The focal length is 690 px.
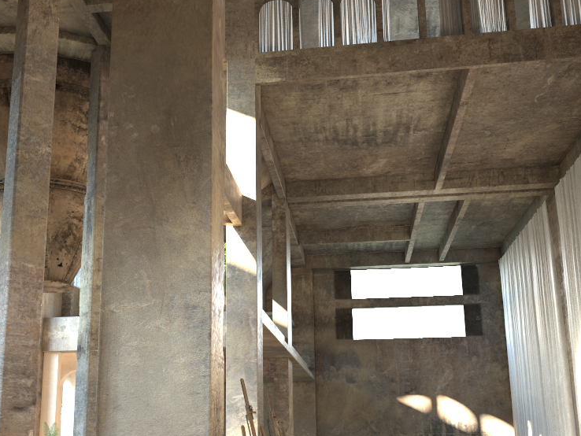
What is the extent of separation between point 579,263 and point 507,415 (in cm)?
1155

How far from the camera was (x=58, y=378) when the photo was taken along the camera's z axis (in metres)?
13.9

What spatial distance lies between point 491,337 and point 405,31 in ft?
44.9

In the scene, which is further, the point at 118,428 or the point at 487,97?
the point at 487,97

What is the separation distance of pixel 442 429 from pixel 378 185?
12191 millimetres

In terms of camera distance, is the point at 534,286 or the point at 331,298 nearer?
the point at 534,286

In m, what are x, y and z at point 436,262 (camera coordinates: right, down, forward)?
(6.23, 1.93, 29.89)

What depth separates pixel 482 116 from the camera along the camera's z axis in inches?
706

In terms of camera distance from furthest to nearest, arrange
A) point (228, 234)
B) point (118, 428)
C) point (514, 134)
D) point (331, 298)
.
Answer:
point (331, 298) > point (514, 134) > point (228, 234) > point (118, 428)

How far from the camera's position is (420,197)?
72.2 feet

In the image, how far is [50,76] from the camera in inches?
262

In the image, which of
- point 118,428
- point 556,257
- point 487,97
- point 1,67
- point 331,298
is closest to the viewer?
point 118,428

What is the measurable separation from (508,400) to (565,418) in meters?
8.22

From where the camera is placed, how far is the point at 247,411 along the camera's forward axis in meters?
6.31

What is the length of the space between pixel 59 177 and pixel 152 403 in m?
4.16

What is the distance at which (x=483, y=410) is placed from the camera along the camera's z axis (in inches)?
1108

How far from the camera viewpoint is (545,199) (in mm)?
22629

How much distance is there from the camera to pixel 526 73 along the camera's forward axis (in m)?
15.9

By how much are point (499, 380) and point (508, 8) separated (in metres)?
18.1

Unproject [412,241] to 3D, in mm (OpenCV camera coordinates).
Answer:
(4662, 913, 26722)

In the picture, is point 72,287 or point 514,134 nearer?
point 72,287

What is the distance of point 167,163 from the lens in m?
6.89

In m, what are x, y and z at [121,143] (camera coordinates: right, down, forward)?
(-1.71, -0.75, 7.01)
